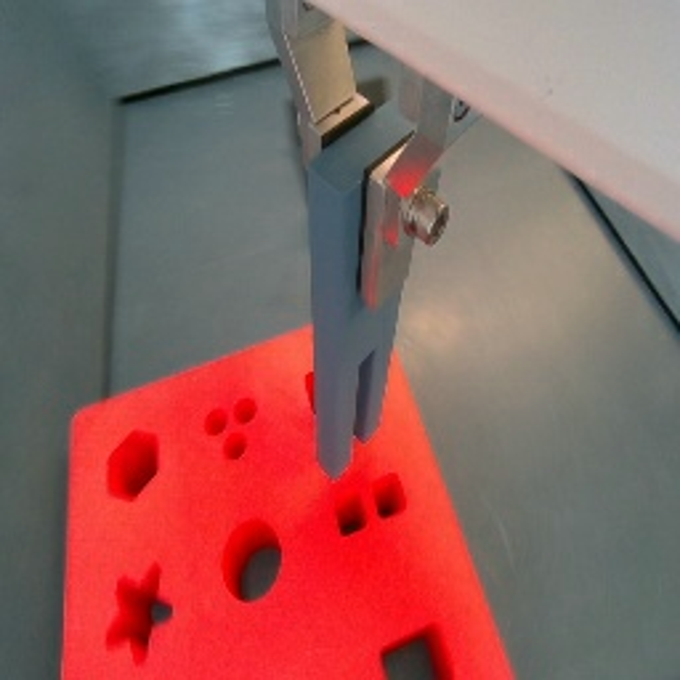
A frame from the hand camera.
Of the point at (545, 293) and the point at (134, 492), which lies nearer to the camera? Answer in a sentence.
Of the point at (545, 293) and the point at (134, 492), the shallower in depth is the point at (134, 492).
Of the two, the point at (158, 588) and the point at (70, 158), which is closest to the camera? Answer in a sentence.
Out of the point at (158, 588) and the point at (70, 158), closest to the camera is the point at (158, 588).
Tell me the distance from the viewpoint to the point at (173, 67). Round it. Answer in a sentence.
The camera sees the point at (173, 67) at a depth of 0.54 m.
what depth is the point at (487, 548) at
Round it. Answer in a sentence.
The estimated depth of the point at (487, 548) from the camera is 0.29 m.
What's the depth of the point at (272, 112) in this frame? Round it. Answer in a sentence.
The camera is separated from the point at (272, 112) by 0.52 m.
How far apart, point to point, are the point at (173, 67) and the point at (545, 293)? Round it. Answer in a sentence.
The real-world distance between the point at (173, 67) and the point at (545, 293) is approximately 0.49 m.
